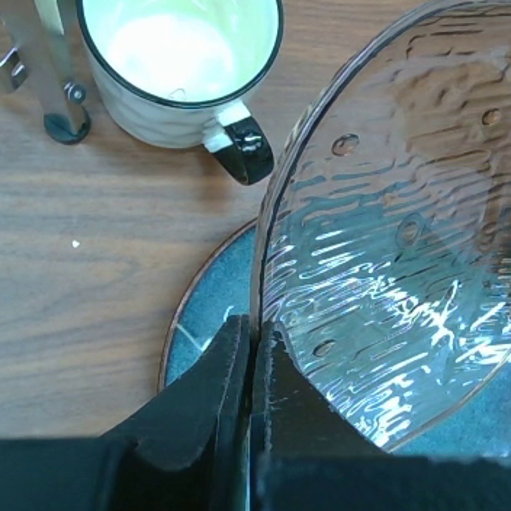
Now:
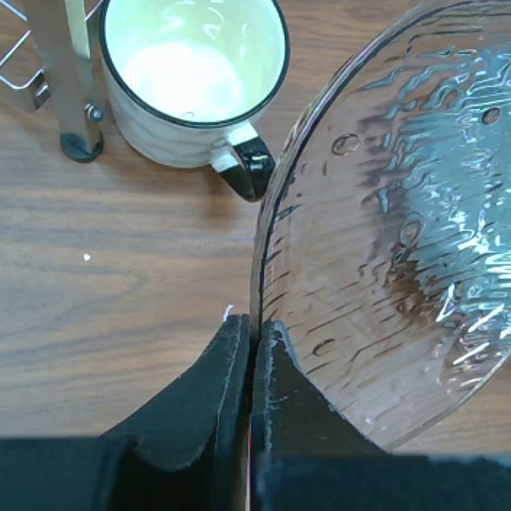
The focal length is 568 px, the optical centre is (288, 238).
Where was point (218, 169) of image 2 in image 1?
[211, 149]
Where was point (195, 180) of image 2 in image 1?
[187, 161]
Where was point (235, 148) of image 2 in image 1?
[227, 129]
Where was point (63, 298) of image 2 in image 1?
[51, 287]
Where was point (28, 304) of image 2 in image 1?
[15, 293]
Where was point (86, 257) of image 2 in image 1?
[75, 244]
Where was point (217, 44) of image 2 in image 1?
[207, 15]
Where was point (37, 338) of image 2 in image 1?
[25, 329]
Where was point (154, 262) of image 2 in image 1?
[146, 247]
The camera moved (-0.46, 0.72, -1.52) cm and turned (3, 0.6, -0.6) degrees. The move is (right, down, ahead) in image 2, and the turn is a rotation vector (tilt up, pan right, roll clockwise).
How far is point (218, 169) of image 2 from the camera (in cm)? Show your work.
Same point in image 1: (211, 149)
Lens distortion: small
Corrected for the turn = (211, 149) rotated by (-3, -0.6, 0.6) degrees = (206, 178)
Parallax in x = 206 - 218 = -12 px
Pixels from centre = 206 - 288 = -82 px
Depth = (focal length * move right - pixels from centre * move ahead) / parallax = (568 * (-0.46) - (-82) * (-1.52)) / (-12) = (-261.28 - 124.64) / (-12) = -385.92 / (-12) = 32.2 cm
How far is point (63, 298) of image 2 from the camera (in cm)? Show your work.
Same point in image 1: (51, 287)
Lens distortion: small
Corrected for the turn = (51, 287) rotated by (-3, -0.6, 0.6) degrees = (42, 315)
Parallax in x = 42 - 63 = -21 px
Pixels from centre = 42 - 288 = -246 px
Depth = (focal length * move right - pixels from centre * move ahead) / parallax = (568 * (-0.46) - (-246) * (-1.52)) / (-21) = (-261.28 - 373.92) / (-21) = -635.2 / (-21) = 30.2 cm
